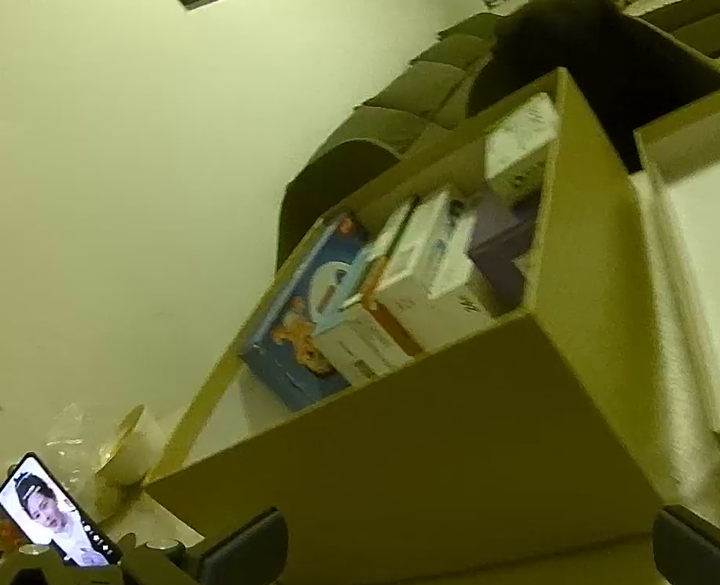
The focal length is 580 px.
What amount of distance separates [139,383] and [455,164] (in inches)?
32.78

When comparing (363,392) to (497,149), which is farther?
(497,149)

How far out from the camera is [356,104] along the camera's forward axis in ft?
6.660

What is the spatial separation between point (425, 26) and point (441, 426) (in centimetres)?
302.5

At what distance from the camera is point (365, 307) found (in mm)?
368

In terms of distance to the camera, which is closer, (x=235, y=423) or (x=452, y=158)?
(x=235, y=423)

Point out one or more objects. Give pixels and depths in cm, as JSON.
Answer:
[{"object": "storage box", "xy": [419, 449], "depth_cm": 19.9}]

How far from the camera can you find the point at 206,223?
133.6 centimetres

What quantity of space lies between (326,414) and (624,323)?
0.127m

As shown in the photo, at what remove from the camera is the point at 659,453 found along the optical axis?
0.659 ft

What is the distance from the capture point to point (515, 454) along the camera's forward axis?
187 mm

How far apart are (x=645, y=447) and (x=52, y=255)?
3.583 feet

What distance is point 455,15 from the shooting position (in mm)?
3260

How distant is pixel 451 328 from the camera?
0.361 metres

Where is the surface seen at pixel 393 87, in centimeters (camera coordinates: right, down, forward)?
(9.7, -74.4, 206.4)

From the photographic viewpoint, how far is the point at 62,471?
2.176 feet

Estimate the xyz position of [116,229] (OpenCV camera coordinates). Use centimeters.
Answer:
(-50.7, -14.1, 115.3)

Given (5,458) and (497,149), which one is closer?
(497,149)
